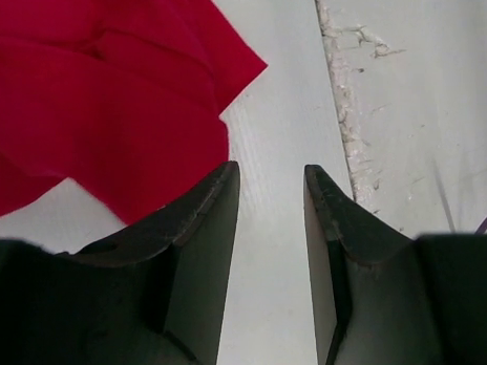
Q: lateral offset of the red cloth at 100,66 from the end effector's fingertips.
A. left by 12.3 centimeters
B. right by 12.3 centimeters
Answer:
A. left by 12.3 centimeters
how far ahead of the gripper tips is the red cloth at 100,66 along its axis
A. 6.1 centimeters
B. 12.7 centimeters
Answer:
B. 12.7 centimeters
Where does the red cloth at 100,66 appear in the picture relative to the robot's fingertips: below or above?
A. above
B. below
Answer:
A. above
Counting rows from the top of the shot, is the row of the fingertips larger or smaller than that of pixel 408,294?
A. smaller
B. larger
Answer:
A. smaller
